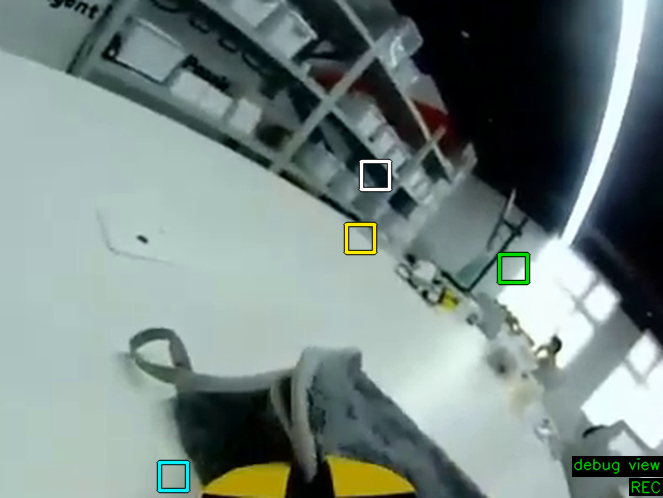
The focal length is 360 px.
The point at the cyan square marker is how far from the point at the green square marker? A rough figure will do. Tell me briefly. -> Looks like 602 cm.
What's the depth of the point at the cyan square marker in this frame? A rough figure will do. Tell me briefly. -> About 11 cm from the camera.
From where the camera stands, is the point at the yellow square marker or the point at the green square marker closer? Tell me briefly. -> the point at the yellow square marker
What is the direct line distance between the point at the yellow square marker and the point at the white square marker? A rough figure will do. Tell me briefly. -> It comes to 315 cm.
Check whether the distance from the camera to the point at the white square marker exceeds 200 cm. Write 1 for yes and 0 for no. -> 1
